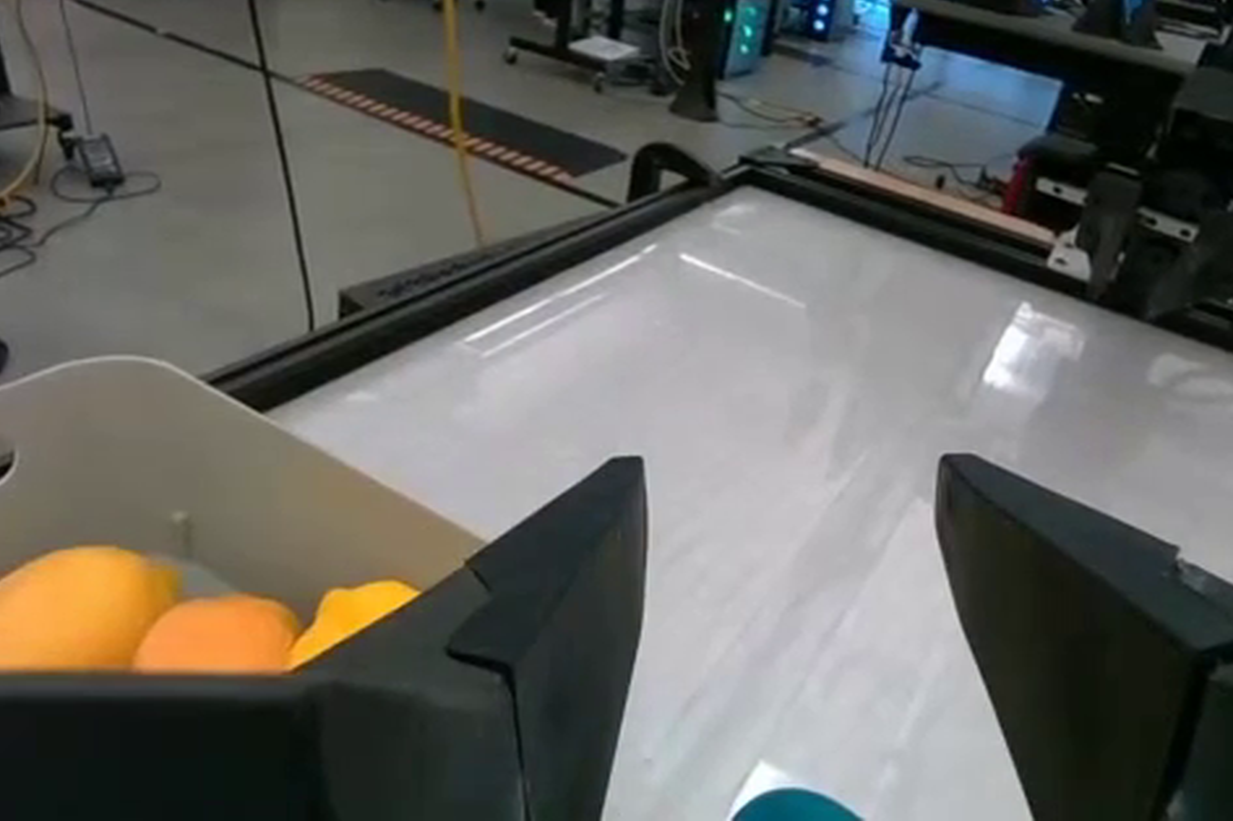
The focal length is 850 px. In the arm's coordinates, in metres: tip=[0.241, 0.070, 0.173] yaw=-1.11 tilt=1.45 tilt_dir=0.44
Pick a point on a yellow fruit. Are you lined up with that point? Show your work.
Yellow fruit: at (63, 616)
Going straight down, the gripper lands: below the picture
Offset right in the picture ≈ -0.167 m
Offset up in the picture ≈ 0.083 m
Picture right, in the arm's axes = (cos(yaw), sin(yaw)) = (cos(-1.11), sin(-1.11)) = (0.445, -0.896)
Picture up, in the arm's axes = (-sin(yaw), cos(yaw)) = (0.896, 0.445)
Move = offset right × picture right + offset up × picture up = -0.167 × (0.445, -0.896) + 0.083 × (0.896, 0.445) = (0.000, 0.187) m
Target = tip + move = (0.241, 0.070) + (0.000, 0.187) = (0.241, 0.257) m
Distance to move = √(0.000² + 0.187²) = 0.187 m
Lined up (within 0.02 m)? 0.187 ≥ 0.02, so no
